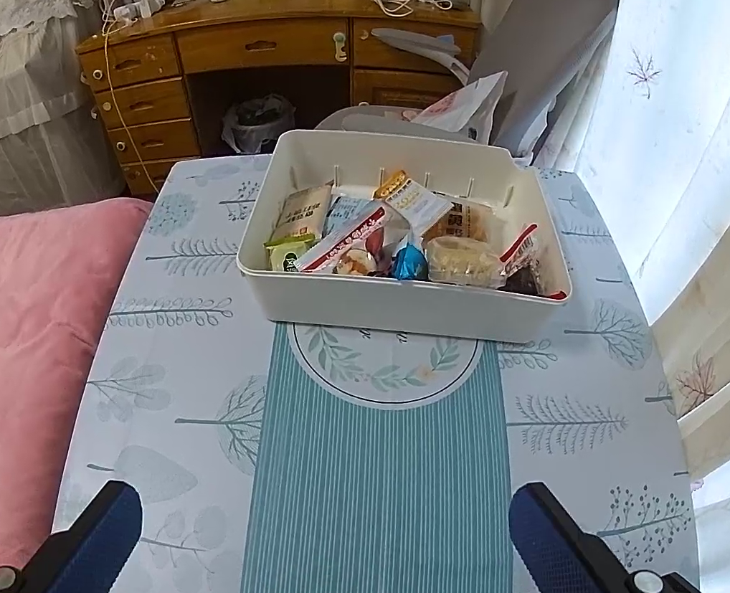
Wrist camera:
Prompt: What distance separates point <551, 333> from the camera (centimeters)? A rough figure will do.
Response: Maybe 47 centimeters.

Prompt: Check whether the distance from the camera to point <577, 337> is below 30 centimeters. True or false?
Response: false

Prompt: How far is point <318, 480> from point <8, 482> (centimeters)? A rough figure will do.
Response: 49 centimeters or so.

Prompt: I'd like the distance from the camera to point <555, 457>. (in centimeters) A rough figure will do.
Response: Roughly 38 centimeters.

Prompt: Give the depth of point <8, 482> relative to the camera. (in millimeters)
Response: The camera is 436 millimeters from point <8, 482>.

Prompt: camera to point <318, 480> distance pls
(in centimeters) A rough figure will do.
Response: Its depth is about 36 centimeters.

